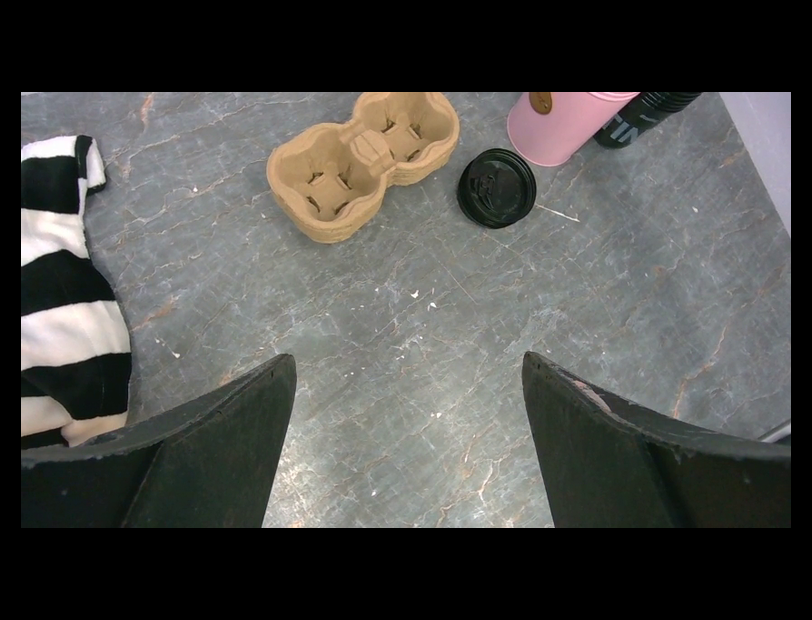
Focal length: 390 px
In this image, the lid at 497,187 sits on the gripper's right.
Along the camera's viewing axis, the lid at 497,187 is 484 mm out.
